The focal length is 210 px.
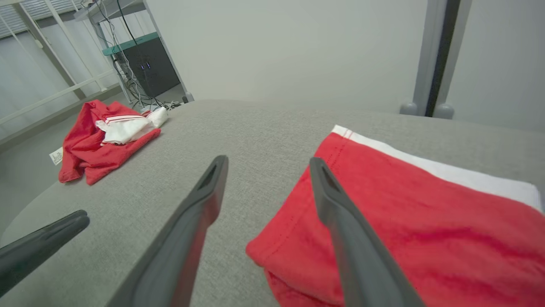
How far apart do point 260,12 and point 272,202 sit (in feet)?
2.026

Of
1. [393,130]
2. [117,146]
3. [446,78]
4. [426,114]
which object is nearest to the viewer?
[393,130]

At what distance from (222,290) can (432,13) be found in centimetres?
60.2

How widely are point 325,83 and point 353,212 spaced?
2.019 ft

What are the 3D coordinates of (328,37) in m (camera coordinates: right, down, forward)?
(0.152, -0.305, 0.553)

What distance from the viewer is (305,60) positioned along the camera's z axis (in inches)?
24.53

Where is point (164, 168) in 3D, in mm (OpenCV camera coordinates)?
(-160, 25, 312)

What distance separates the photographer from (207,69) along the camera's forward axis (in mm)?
894

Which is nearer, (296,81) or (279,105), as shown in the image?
(279,105)

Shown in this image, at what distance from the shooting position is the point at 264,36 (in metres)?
0.653

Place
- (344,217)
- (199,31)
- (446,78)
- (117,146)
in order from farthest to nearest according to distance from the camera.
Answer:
(199,31) → (446,78) → (117,146) → (344,217)

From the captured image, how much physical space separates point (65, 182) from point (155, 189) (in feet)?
0.748

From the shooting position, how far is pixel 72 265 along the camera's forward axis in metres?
0.211

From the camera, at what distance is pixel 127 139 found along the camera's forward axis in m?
0.368

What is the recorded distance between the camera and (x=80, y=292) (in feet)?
0.605

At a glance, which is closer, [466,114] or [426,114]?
[466,114]

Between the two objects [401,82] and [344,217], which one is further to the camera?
[401,82]

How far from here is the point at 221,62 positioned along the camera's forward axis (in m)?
0.823

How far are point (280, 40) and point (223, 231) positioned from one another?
1.984 feet

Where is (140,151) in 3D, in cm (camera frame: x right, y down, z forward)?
(-23.8, 0.0, 37.6)

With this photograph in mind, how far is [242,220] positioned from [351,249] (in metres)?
0.154

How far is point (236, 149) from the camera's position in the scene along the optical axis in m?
0.309

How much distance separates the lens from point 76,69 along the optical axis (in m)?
2.181
